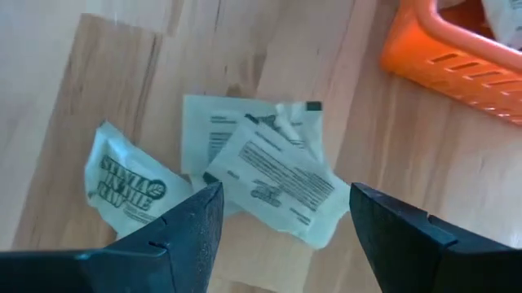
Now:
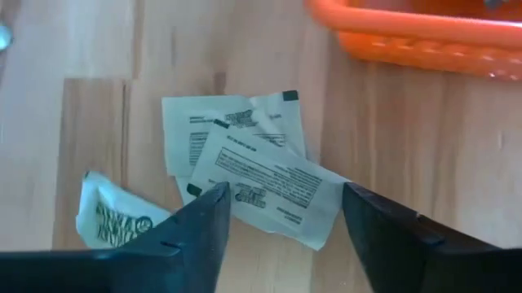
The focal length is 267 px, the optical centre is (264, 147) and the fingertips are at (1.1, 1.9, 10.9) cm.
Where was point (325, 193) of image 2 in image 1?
[334, 200]
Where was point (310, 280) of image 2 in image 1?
[306, 277]
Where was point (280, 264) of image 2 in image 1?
[282, 260]
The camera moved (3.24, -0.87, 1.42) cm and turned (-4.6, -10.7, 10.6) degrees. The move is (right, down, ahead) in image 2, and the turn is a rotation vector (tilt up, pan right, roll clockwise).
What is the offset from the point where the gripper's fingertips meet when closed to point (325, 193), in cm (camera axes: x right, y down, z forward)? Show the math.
Match in image 1: (334, 200)
Lens distortion: small
With the camera's turn undone = (334, 200) rotated by (4.6, 10.7, -10.6) degrees = (397, 162)
Shift in x = 397 − 325 = 72 px
Pixels from centre = 397 − 264 = 133 px
Depth = (focal length × move right − pixels from centre × move ahead) ÷ shift = (267 × 3.24 − 133 × 1.42) ÷ 72 = (865.08 − 188.86) ÷ 72 = 676.22 ÷ 72 = 9.4 cm
Right of the camera = (x − centre x) × depth ÷ focal length = (325 − 264) × 9.4 ÷ 267 = 2.1 cm
Down from the camera = (y − centre y) × depth ÷ focal length = (193 − 147) × 9.4 ÷ 267 = 1.6 cm
From the fingertips = (right, down, depth) − fingertips = (2.1, 1.6, 9.4) − (1.1, 1.9, 10.9) = (1.0, -0.3, -1.5) cm
Would the fingertips close on that exact spot? yes
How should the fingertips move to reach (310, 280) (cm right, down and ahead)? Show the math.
Match in image 1: (306, 277)
Lens distortion: small
With the camera's turn undone = (306, 277) rotated by (4.6, 10.7, -10.6) degrees = (379, 243)
Shift in x = 379 − 310 = 69 px
Pixels from centre = 379 − 264 = 115 px
Depth = (focal length × move right − pixels from centre × move ahead) ÷ shift = (267 × 3.24 − 115 × 1.42) ÷ 69 = (865.08 − 163.3) ÷ 69 = 701.78 ÷ 69 = 10.2 cm
Right of the camera = (x − centre x) × depth ÷ focal length = (310 − 264) × 10.2 ÷ 267 = 1.8 cm
Down from the camera = (y − centre y) × depth ÷ focal length = (280 − 147) × 10.2 ÷ 267 = 5.1 cm
From the fingertips = (right, down, depth) − fingertips = (1.8, 5.1, 10.2) − (1.1, 1.9, 10.9) = (0.7, 3.2, -0.7) cm
Would the fingertips close on that exact spot? no
